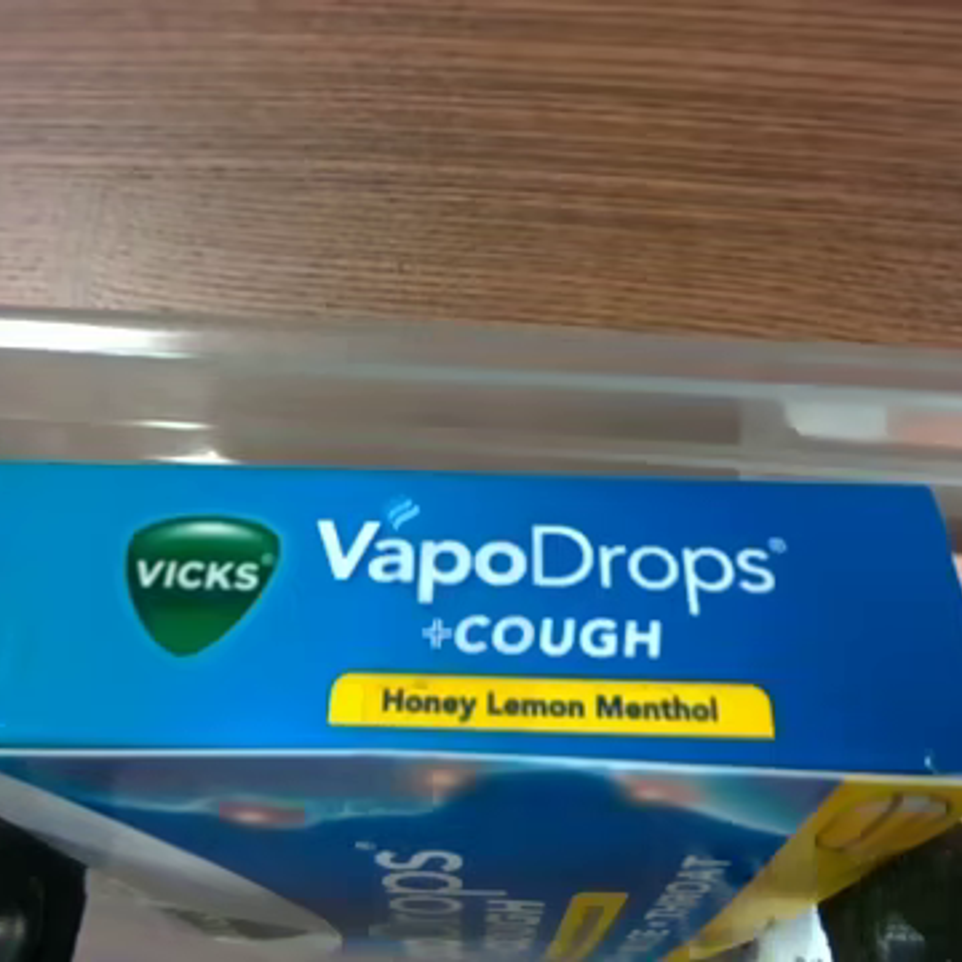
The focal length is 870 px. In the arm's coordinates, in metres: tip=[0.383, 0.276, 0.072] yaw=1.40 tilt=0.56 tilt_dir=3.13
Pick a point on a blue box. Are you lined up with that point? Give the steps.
Blue box: at (436, 717)
Spot straight below the gripper: (466, 796)
Error right in the picture ≈ 0.002 m
Error up in the picture ≈ 0.013 m
Picture right, in the arm's axes = (cos(yaw), sin(yaw)) = (cos(1.40), sin(1.40)) = (0.170, 0.985)
Picture up, in the arm's axes = (-sin(yaw), cos(yaw)) = (-0.985, 0.170)
Move = error right × picture right + error up × picture up = 0.002 × (0.170, 0.985) + 0.013 × (-0.985, 0.170) = (-0.012, 0.004) m
New position = tip + move = (0.383, 0.276) + (-0.012, 0.004) = (0.371, 0.280) m
Distance to move = √((-0.012)² + 0.004²) = 0.013 m
Lined up (within 0.02 m)? 0.013 < 0.02, so yes
